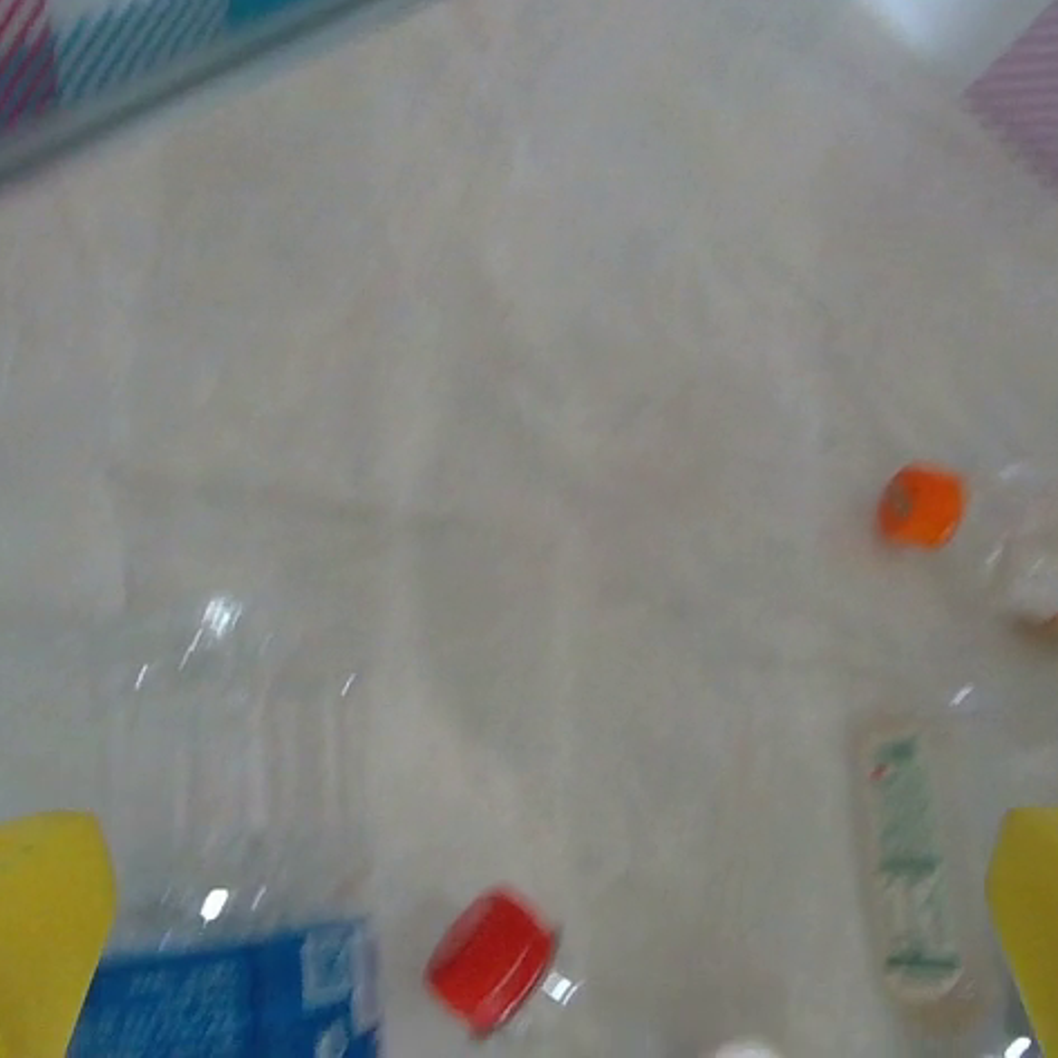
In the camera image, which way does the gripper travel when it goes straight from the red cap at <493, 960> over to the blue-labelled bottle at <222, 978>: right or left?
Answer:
left
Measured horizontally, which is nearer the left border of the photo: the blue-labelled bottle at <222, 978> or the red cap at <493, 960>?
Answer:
the blue-labelled bottle
